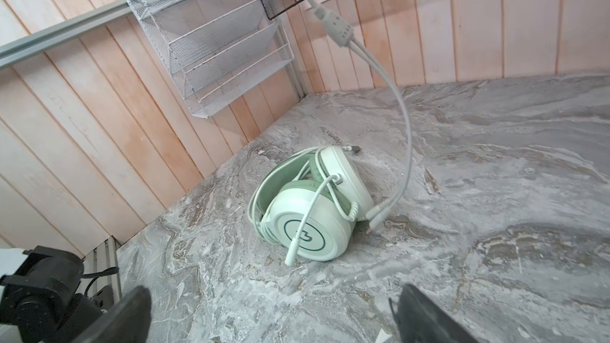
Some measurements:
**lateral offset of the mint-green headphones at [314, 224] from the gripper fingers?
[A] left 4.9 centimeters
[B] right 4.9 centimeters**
B

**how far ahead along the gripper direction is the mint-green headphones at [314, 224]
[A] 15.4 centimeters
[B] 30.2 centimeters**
A

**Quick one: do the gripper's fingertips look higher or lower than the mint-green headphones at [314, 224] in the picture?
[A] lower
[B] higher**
A

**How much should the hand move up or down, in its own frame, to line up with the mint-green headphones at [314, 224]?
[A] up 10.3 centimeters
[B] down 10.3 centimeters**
B

